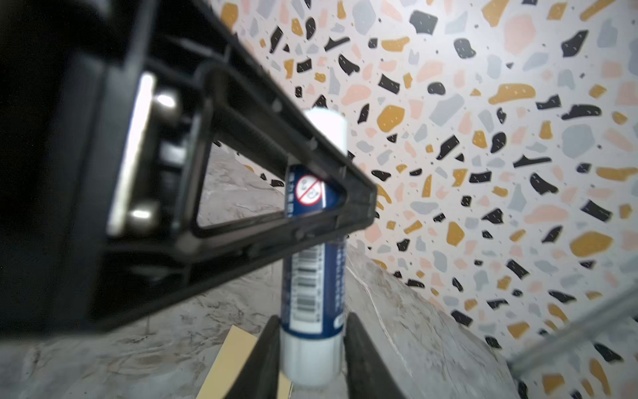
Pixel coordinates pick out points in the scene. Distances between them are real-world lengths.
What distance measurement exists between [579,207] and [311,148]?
2.266ft

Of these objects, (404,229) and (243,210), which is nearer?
(243,210)

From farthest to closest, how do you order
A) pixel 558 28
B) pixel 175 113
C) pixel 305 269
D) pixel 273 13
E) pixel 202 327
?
pixel 273 13 > pixel 558 28 > pixel 202 327 > pixel 305 269 > pixel 175 113

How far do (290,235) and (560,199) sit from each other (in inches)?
26.62

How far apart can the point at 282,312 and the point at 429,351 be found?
55.4 cm

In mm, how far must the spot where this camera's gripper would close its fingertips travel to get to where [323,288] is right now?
28

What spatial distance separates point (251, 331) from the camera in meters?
0.345

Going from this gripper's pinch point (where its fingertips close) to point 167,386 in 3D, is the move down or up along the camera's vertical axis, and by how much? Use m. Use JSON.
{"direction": "down", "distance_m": 0.153}

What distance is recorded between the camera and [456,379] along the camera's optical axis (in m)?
0.459

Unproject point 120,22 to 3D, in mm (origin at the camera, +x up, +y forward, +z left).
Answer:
(27, 37, 32)

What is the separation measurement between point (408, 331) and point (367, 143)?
0.430 metres

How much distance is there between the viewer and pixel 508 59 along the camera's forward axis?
44.9 centimetres

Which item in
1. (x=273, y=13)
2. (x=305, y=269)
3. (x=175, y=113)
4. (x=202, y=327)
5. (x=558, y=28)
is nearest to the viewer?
(x=175, y=113)

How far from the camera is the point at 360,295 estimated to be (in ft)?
1.687

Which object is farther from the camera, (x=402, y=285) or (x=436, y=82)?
(x=402, y=285)

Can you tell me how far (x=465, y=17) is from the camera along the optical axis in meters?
0.454

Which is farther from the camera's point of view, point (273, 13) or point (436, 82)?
point (273, 13)

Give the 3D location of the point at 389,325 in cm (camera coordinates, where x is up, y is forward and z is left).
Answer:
(-26.1, 48.8, -16.6)

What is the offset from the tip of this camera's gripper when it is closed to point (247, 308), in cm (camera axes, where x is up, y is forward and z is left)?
(-12.1, 27.6, 10.9)

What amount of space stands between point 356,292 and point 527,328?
1.527ft

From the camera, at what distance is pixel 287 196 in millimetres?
84

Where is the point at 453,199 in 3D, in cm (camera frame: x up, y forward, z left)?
(-0.4, 55.4, -34.5)

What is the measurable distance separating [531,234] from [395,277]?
0.324 meters

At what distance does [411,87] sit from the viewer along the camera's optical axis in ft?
1.704

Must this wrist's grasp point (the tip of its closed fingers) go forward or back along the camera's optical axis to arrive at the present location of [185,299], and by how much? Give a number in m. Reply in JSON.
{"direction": "back", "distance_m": 0.049}

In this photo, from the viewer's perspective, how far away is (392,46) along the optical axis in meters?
0.509

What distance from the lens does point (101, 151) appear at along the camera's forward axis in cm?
3.7
